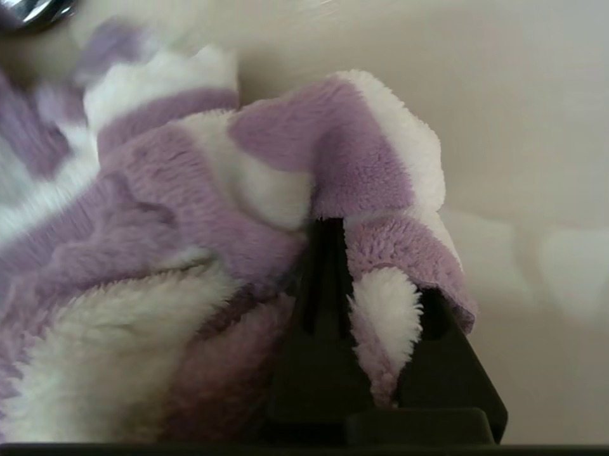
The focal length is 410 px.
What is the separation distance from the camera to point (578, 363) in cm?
16.2

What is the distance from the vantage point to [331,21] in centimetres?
16.0

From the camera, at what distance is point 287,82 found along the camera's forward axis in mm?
171

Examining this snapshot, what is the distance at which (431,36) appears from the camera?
0.157m

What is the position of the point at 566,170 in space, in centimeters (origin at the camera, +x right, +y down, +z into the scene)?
(10.7, -2.4, 16.4)

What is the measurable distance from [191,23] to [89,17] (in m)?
0.043

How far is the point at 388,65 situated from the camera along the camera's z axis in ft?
0.537

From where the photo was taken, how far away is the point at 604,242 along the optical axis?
16.3 centimetres

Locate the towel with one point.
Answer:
(123, 253)

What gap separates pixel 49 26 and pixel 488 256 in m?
0.205

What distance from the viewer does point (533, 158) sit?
0.544ft

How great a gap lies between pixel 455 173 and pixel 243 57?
0.324 ft

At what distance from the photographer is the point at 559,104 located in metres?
0.159

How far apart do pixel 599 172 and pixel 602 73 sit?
0.125 ft

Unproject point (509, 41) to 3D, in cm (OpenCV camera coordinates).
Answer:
(7.7, -7.1, 15.4)
